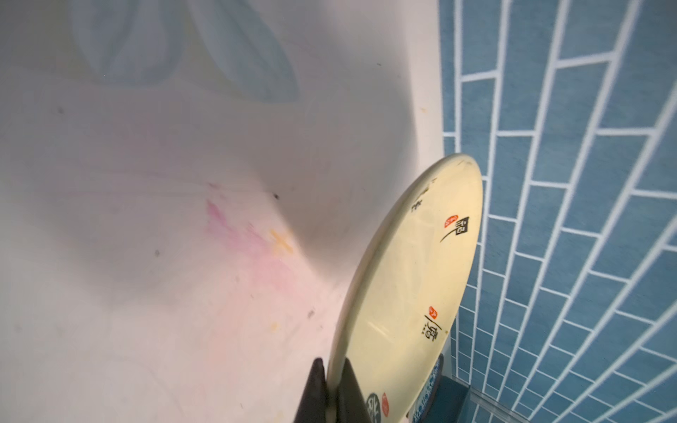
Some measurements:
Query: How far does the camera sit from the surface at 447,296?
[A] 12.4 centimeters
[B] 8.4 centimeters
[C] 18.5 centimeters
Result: [C]
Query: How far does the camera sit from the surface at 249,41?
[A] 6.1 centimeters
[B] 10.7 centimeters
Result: [B]
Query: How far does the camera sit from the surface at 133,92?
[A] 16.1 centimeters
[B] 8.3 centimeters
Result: [B]
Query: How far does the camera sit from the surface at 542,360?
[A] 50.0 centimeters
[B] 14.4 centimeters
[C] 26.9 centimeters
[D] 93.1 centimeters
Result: [A]
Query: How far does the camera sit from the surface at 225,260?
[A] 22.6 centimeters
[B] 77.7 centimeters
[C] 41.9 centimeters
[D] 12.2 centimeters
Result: [D]
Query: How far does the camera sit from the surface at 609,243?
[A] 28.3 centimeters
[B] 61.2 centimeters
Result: [A]
